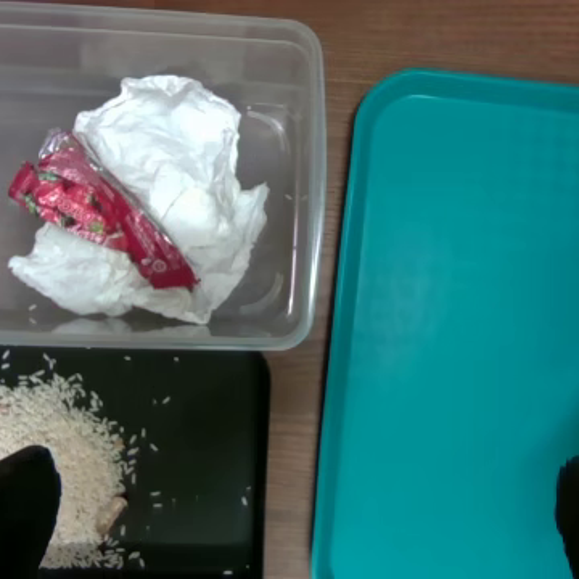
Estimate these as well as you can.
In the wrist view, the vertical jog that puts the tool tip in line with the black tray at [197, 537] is 26 centimetres down.
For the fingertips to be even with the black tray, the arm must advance 19 centimetres.
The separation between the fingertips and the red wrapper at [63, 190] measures 32 centimetres.
